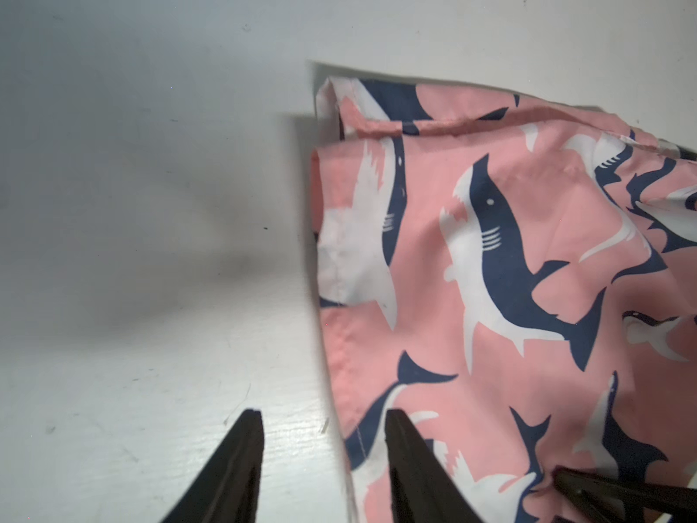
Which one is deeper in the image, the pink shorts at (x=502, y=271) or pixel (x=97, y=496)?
the pink shorts at (x=502, y=271)
